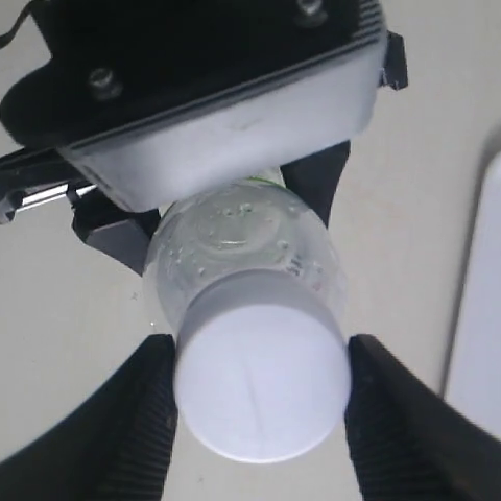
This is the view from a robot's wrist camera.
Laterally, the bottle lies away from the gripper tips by 4 mm left.
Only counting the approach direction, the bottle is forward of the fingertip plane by 6 mm.
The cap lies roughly 16 mm from the fingertips.
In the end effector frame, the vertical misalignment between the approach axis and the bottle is 21 mm up.
